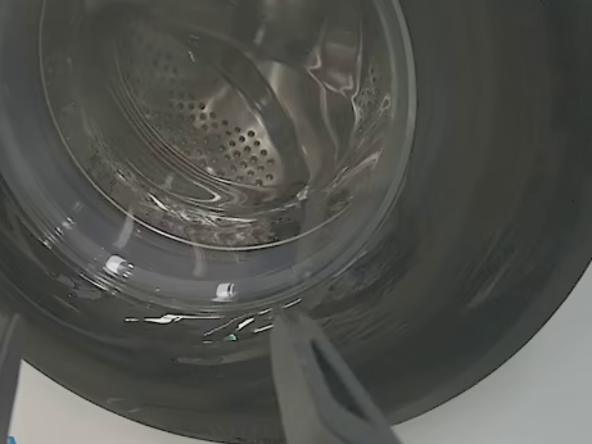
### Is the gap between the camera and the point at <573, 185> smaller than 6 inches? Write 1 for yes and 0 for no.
0

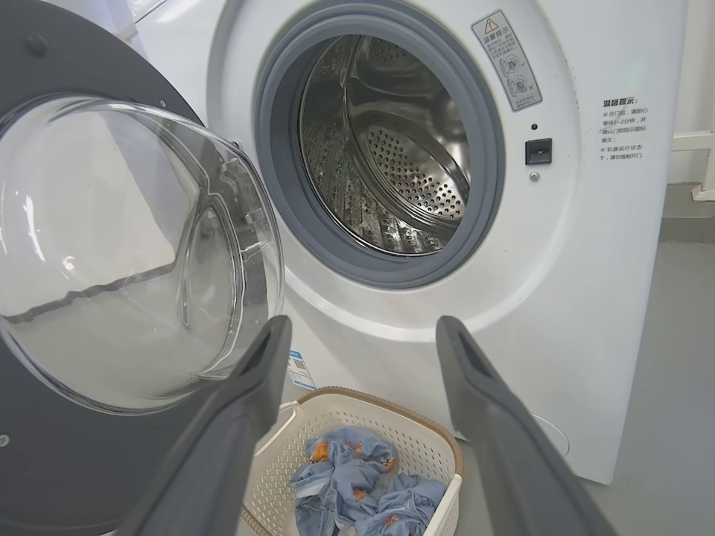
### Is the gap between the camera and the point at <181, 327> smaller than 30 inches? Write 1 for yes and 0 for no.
1

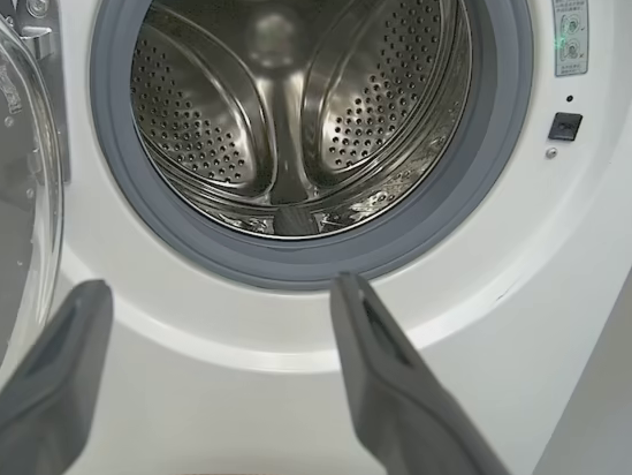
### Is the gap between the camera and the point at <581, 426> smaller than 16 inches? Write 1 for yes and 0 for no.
0

